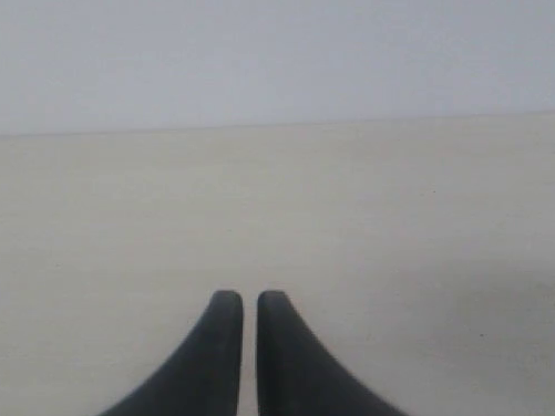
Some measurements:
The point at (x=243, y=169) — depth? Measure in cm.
It's about 57.9cm away.
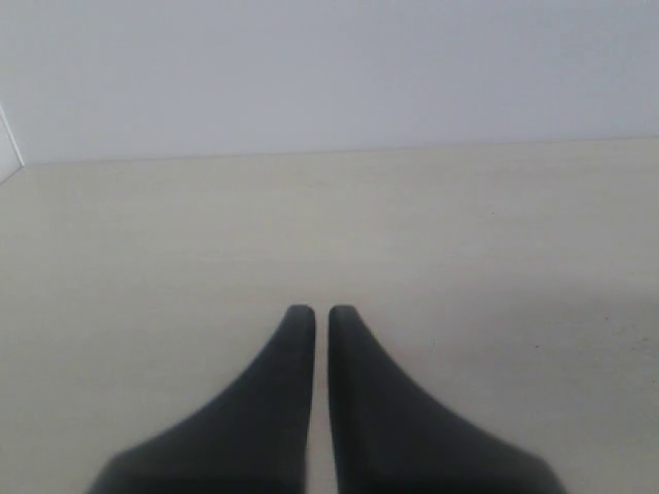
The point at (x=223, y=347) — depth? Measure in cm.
It's about 38.0cm away.
